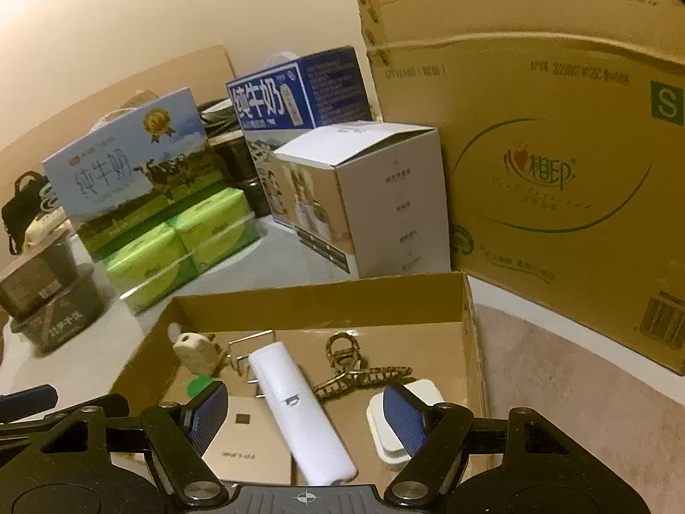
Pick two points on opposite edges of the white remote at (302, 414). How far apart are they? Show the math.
Physical size: about 4.0 cm
Opposite edges: (278, 428), (321, 405)
Size in pixels = sqrt((321 - 278)^2 + (428 - 405)^2) = 49 px
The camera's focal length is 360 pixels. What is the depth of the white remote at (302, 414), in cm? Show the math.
Depth = focal length * physical size / size in pixels = 360 * 4.0 / 49 = 29.4 cm
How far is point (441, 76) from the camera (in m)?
0.266
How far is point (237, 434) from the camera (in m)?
0.281
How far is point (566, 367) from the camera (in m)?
0.259
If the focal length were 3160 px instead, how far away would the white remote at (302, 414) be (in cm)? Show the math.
Depth = focal length * physical size / size in pixels = 3160 * 4.0 / 49 = 258.0 cm
